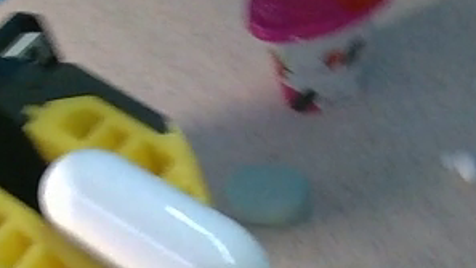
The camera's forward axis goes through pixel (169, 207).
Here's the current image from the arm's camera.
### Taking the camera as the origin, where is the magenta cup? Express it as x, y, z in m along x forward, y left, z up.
[0.417, -0.101, 0.127]

